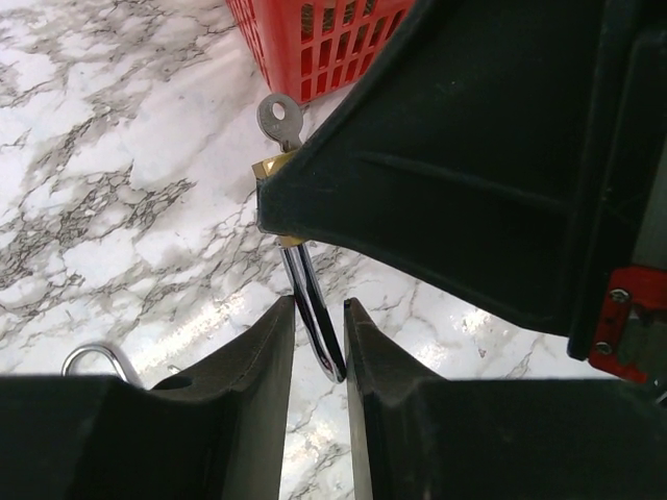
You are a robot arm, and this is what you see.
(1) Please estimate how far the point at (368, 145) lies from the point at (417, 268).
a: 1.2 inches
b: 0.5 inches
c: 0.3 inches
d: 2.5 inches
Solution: a
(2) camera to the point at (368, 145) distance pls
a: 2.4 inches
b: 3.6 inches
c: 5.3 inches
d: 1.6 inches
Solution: b
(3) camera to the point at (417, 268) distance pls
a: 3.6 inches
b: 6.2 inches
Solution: a
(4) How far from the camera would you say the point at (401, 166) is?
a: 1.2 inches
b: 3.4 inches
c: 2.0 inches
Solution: b
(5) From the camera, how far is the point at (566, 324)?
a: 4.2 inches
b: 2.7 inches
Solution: b
